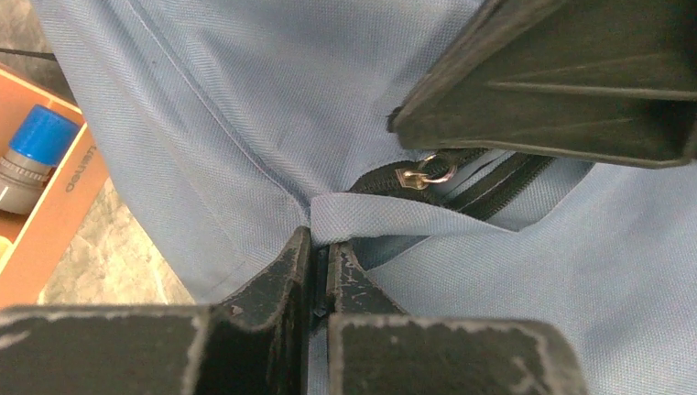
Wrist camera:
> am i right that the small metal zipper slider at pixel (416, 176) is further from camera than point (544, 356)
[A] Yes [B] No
[A] Yes
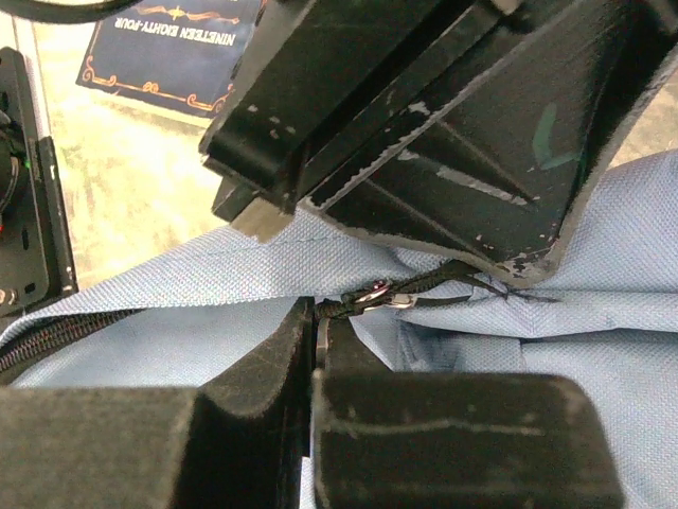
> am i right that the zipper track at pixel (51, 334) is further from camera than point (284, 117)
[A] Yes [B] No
[A] Yes
